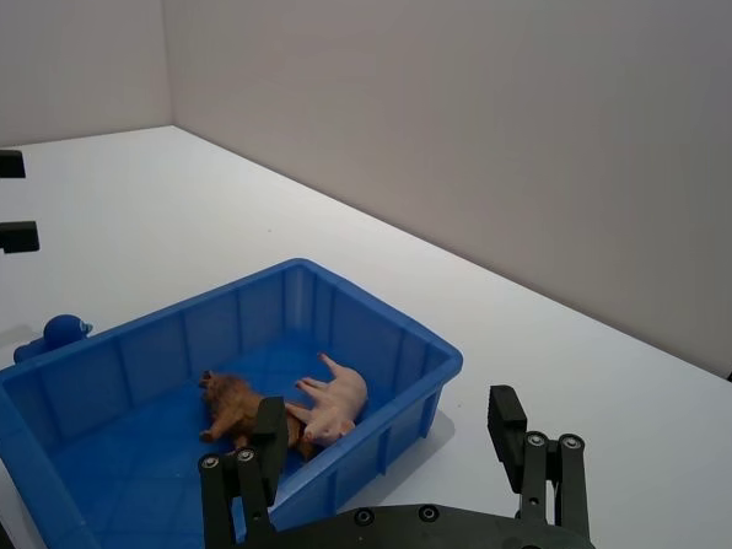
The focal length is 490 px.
<question>What distance separates the point at (x=700, y=160) from the point at (x=10, y=301)?
[a] 7.4 inches
[b] 25.1 inches
[c] 4.0 inches
[d] 13.7 inches</question>
<answer>[b]</answer>
<question>For this image, determine the depth of the point at (x=344, y=461).
[a] 10.4 inches
[b] 48.0 inches
[c] 4.8 inches
[d] 22.3 inches</question>
<answer>[a]</answer>
<question>Please report how much more distance separates the camera from the point at (x=490, y=175) than from the point at (x=608, y=463).
[a] 13.5 inches
[b] 7.9 inches
[c] 4.6 inches</question>
<answer>[b]</answer>
<question>What's the depth of the point at (x=571, y=500) in this frame?
[a] 5.1 inches
[b] 2.3 inches
[c] 3.5 inches
[d] 1.6 inches</question>
<answer>[a]</answer>
